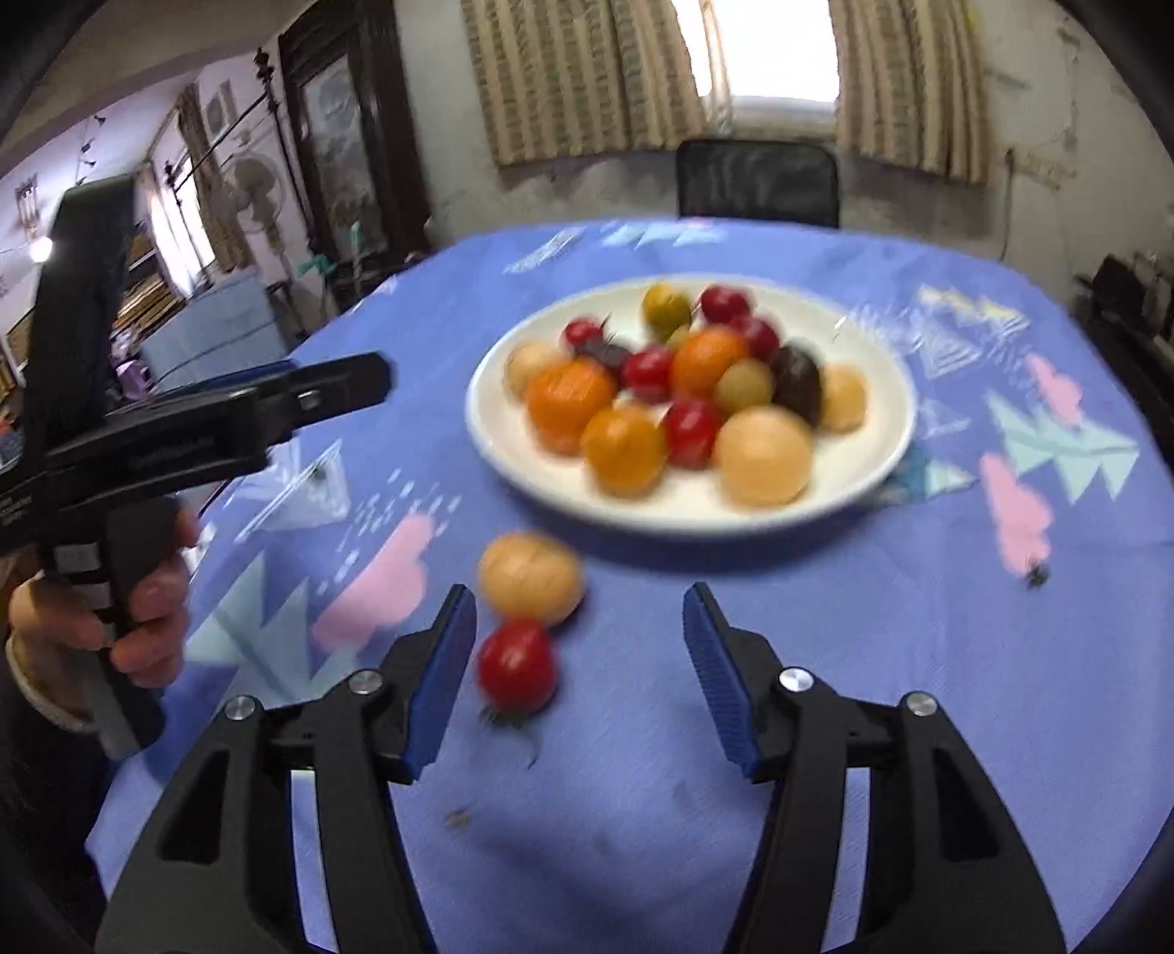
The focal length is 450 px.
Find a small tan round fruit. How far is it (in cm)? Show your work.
Pixel: (532, 577)
Edges: (478, 571), (583, 585)
Span in pixels = √((583 - 478)² + (585 - 571)²) = 106 px
Real span ≈ 4.0 cm
Depth = focal length · real span / span in pixels = 450 · 4.0 / 106 = 17.0 cm
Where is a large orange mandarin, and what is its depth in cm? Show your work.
Pixel: (577, 389)
Edges: (539, 440), (593, 360)
Span in pixels = √((593 - 539)² + (440 - 360)²) = 97 px
Real span ≈ 4.9 cm
Depth = focal length · real span / span in pixels = 450 · 4.9 / 97 = 22.7 cm
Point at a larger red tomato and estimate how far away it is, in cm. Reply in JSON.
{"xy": [515, 660], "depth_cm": 14.1}
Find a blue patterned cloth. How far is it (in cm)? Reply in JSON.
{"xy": [617, 842], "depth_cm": 10.9}
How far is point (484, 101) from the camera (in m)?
1.058
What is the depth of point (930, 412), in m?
0.222
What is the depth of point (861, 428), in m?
0.211
